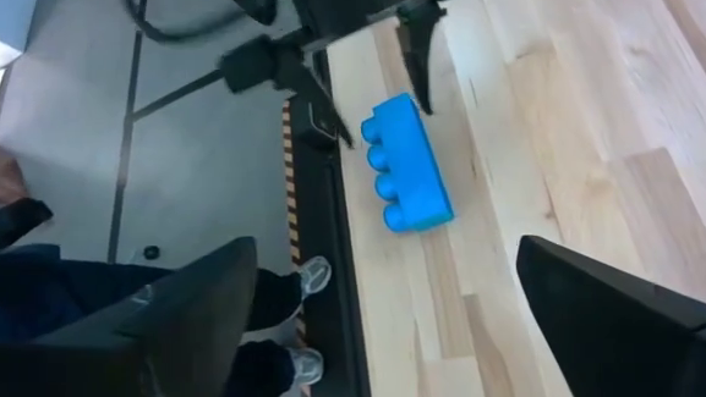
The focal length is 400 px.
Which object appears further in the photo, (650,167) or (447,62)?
(447,62)

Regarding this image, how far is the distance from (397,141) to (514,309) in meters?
0.177

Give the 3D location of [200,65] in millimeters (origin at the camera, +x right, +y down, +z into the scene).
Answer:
(-811, -708, 2106)

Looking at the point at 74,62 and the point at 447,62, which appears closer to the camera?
the point at 447,62

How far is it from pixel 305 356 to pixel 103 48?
2602 millimetres

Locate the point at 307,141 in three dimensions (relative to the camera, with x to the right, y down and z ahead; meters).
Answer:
(-0.046, -0.059, 0.410)

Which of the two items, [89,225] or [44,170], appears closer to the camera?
[89,225]

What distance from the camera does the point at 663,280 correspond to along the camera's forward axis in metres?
0.276

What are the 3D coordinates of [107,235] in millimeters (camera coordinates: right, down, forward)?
(-1264, 188, 2062)

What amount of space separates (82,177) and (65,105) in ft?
2.400

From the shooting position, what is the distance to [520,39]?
37.4 centimetres

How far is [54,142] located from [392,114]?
3.030m

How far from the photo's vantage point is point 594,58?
33.7 centimetres

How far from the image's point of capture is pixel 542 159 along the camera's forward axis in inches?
13.23

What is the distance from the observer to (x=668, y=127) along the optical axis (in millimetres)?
298

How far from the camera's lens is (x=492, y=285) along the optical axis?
32.9 cm

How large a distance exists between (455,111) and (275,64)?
189mm

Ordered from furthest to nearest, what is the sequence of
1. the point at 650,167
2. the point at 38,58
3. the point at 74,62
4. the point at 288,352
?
the point at 38,58
the point at 74,62
the point at 288,352
the point at 650,167

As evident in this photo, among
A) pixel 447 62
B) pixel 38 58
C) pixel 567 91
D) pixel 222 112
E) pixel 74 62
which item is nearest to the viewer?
pixel 567 91

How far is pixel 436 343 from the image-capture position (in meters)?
0.338

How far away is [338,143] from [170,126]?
1.897m

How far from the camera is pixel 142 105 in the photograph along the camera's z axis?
2255 millimetres

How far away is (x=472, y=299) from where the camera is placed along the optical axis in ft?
1.093
